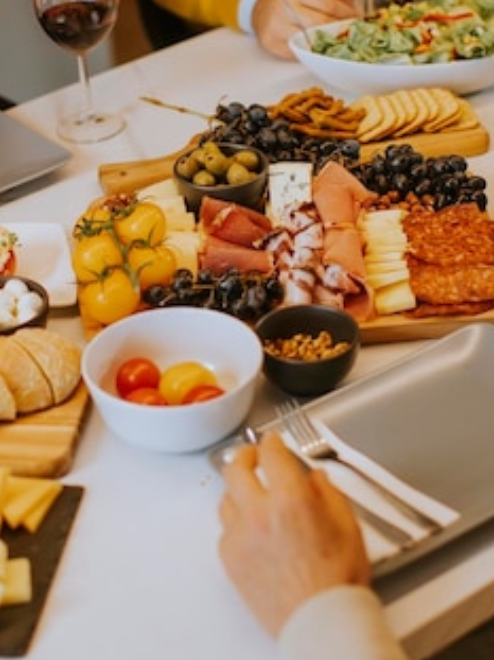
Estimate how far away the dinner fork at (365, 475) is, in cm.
143.7
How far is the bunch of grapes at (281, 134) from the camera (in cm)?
195.7
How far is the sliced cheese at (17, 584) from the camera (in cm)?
131.4
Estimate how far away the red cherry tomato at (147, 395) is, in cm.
151.1
